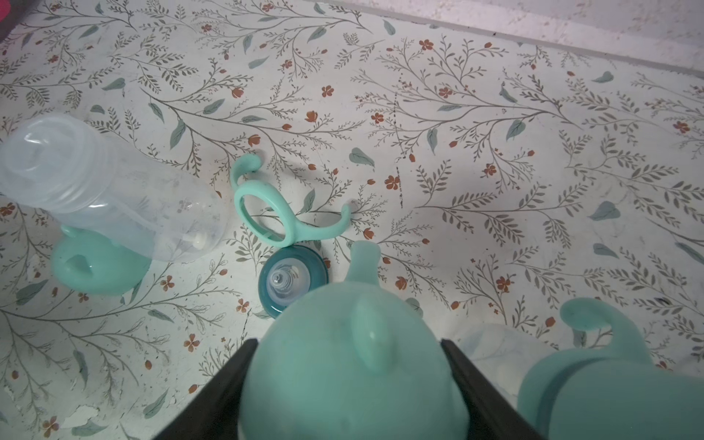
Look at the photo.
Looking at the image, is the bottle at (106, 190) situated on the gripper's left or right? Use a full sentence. With the gripper as reference, the bottle at (106, 190) sits to the left.
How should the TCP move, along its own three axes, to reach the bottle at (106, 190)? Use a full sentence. Move the gripper 5.8 in left, 1.4 in up and 3.0 in forward.
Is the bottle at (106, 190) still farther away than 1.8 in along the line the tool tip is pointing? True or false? true
